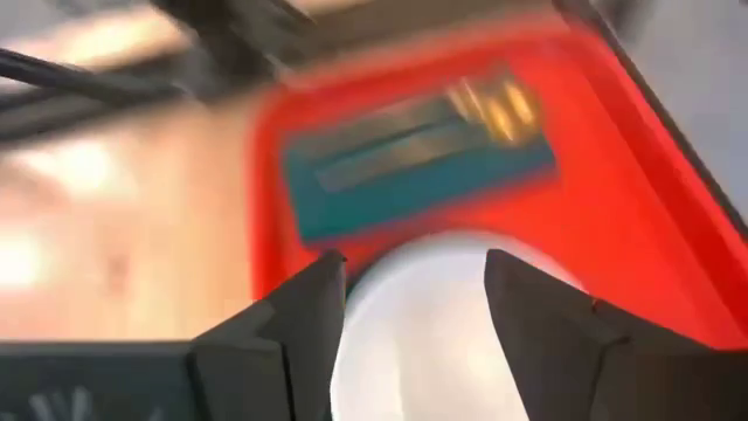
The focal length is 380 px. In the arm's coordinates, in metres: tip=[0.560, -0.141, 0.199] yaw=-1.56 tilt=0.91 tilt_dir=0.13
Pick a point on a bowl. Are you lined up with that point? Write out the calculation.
Bowl: pixel (422, 328)
Spot straight below the gripper: (424, 368)
Gap right in the picture ~ 0.001 m
Gap up in the picture ~ 0.023 m
Picture right, in the arm's axes = (cos(yaw), sin(yaw)) = (cos(-1.56), sin(-1.56)) = (0.011, -1.000)
Picture up, in the arm's axes = (-sin(yaw), cos(yaw)) = (1.000, 0.011)
Move = gap right * picture right + gap up * picture up = 0.001 * (0.011, -1.000) + 0.023 * (1.000, 0.011) = (0.023, -0.001) m
New position = tip + move = (0.560, -0.141) + (0.023, -0.001) = (0.583, -0.142) m
Length of the move = sqrt(0.023**2 + (-0.001)**2) = 0.023 m
Lined up (within 0.02 m)? 0.023 >= 0.02, so no
